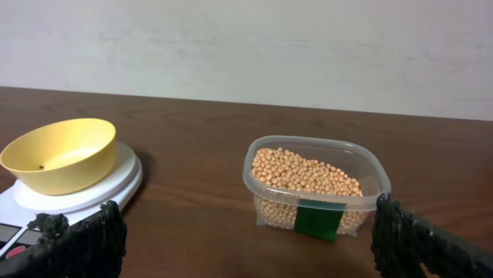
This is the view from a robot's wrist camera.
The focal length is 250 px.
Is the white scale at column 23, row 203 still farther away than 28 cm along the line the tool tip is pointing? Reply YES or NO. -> NO
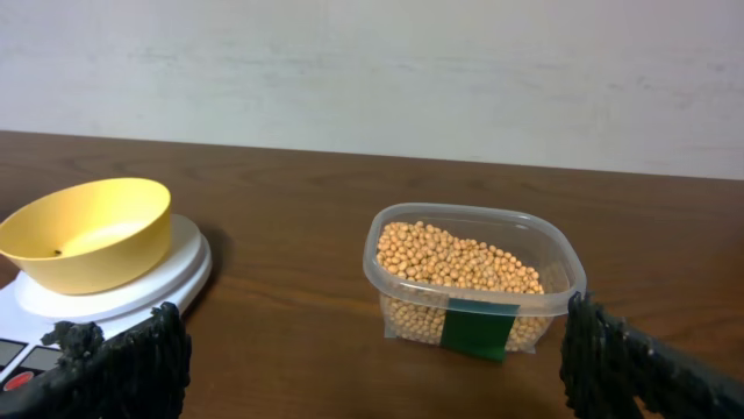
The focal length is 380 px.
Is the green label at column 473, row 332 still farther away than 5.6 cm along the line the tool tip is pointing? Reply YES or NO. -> YES
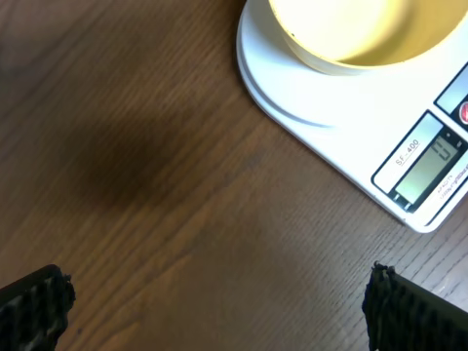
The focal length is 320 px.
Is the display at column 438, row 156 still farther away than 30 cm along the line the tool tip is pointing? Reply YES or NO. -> NO
